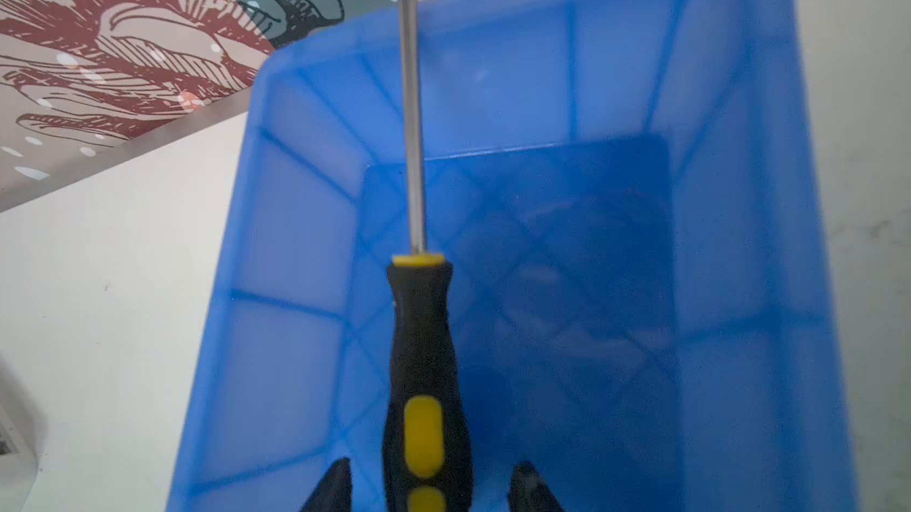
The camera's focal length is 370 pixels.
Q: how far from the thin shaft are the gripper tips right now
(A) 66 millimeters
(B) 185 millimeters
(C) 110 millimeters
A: C
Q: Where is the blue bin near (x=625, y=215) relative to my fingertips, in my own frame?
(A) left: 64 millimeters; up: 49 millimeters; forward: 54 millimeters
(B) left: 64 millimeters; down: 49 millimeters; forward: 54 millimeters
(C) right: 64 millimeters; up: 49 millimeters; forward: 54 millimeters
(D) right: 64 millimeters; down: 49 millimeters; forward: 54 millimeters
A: C
